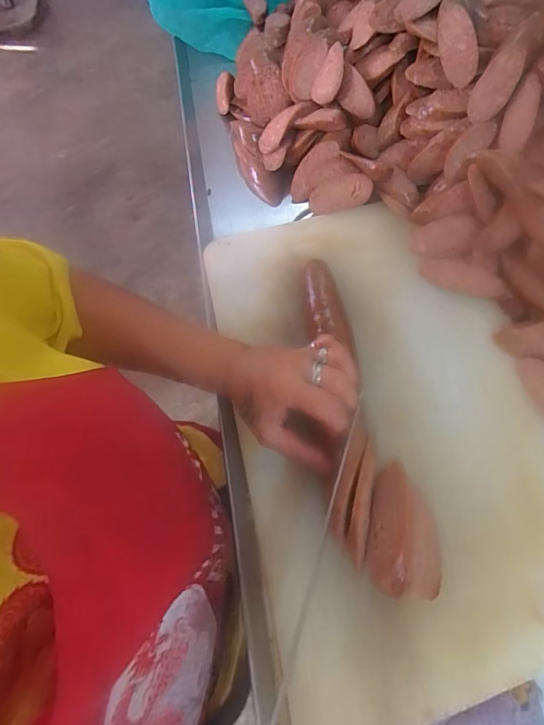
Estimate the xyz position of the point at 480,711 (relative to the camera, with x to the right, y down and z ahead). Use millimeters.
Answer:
(161, 247, 332)

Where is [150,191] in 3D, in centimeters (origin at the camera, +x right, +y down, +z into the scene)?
(-48.2, -74.0, 162.6)

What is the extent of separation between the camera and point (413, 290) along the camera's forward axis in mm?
403

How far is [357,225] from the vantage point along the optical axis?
0.434 m

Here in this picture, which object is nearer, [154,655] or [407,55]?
[154,655]

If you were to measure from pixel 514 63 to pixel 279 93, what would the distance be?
281 millimetres

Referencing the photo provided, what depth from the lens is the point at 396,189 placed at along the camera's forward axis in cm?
42.4

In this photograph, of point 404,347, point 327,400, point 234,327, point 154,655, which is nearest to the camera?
point 154,655

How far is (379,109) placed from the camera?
16.76 inches

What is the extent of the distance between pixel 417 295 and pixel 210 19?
56.6 centimetres

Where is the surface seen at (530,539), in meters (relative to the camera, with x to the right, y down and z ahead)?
(0.217, 0.138, 0.333)

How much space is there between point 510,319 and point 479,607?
0.255 meters

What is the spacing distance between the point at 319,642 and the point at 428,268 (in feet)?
1.128

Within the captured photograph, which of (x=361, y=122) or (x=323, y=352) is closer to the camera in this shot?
(x=323, y=352)

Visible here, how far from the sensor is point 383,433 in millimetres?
369

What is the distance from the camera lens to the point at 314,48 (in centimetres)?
42.4

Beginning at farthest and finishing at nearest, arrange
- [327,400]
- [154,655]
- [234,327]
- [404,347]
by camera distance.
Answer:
1. [234,327]
2. [404,347]
3. [327,400]
4. [154,655]

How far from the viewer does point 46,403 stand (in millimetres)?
234

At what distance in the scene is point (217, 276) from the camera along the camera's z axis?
17.56 inches

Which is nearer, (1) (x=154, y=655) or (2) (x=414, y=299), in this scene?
(1) (x=154, y=655)

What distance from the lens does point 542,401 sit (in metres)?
0.356

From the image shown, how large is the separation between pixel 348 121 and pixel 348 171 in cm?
6.9

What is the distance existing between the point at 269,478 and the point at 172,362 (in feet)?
0.441
